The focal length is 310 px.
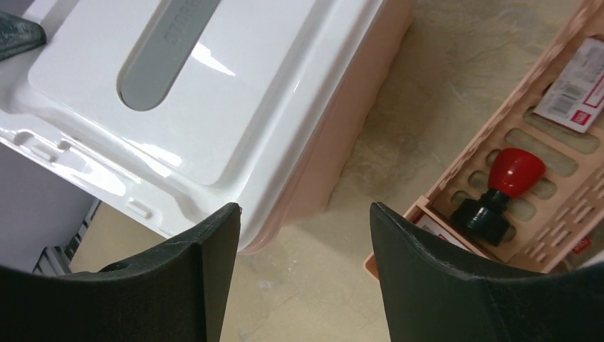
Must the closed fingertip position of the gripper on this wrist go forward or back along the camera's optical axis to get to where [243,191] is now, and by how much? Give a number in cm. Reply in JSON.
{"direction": "forward", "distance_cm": 4.0}

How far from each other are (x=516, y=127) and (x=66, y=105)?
1.135 feet

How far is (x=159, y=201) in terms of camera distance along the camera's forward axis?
0.19 metres

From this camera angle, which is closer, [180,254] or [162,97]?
[180,254]

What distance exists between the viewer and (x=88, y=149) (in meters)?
0.19

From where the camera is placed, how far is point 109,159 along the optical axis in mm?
193

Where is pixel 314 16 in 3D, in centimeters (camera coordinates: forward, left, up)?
(19.0, -0.4, 9.9)

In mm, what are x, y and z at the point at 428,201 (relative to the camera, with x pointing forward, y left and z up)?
(215, -84, -18)

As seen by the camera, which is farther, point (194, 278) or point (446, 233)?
point (446, 233)

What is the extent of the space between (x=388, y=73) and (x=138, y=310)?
1.055ft

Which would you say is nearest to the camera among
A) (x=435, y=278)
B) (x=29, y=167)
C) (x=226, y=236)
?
(x=435, y=278)

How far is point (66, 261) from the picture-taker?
0.56m

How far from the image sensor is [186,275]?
83 millimetres

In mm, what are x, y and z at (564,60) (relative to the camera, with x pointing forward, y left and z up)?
(249, -209, 94)

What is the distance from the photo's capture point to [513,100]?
22.0 cm

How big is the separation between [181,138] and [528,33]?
1.013 feet

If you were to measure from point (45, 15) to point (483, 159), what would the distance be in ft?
1.17

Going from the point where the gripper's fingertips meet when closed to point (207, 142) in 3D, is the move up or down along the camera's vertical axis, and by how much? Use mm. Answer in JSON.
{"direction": "up", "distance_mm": 36}

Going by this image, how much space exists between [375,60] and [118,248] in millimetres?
472

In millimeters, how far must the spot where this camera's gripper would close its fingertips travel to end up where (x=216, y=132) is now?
80

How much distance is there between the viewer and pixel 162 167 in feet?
0.63

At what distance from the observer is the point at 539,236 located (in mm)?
242

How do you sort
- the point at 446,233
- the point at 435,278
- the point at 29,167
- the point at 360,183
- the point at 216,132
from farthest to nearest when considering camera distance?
the point at 29,167
the point at 360,183
the point at 446,233
the point at 216,132
the point at 435,278

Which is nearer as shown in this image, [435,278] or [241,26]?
[435,278]

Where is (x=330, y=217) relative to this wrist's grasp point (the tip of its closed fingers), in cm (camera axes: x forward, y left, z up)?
(18.9, -2.6, -3.0)

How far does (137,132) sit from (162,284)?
15.4cm

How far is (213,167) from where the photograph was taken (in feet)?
0.62
